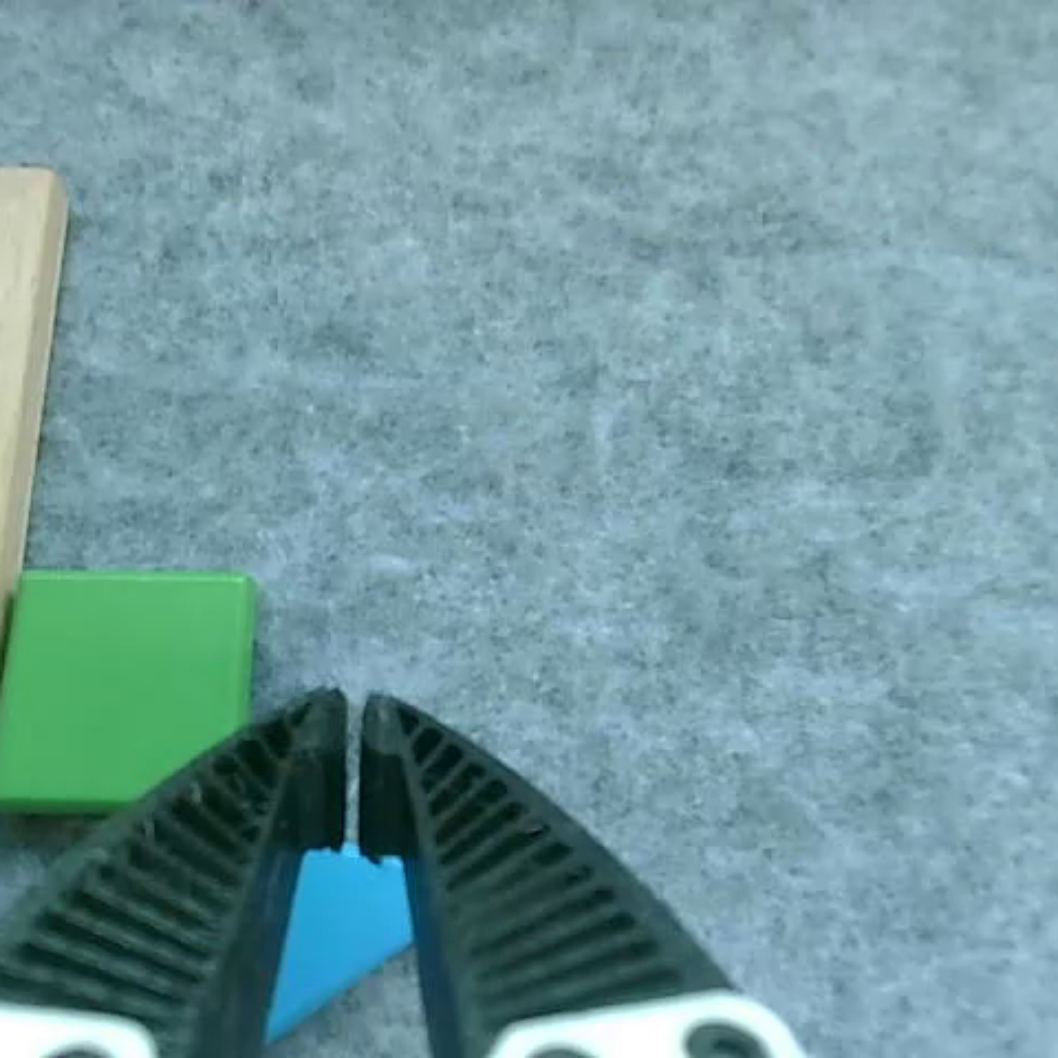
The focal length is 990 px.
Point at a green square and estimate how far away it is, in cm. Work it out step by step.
Position in the image: (126, 677)
Edge pixels: (1, 690), (247, 695)
Size in pixels = √((247 − 1)² + (695 − 690)²) = 246 px
Physical size ≈ 3.6 cm
Depth = focal length × physical size ÷ size in pixels = 990 × 3.6 ÷ 246 = 14.5 cm
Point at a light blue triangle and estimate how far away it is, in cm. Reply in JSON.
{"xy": [351, 924], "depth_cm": 13.5}
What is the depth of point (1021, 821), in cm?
14.7
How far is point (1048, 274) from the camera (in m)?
0.174
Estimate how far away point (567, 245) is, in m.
0.177
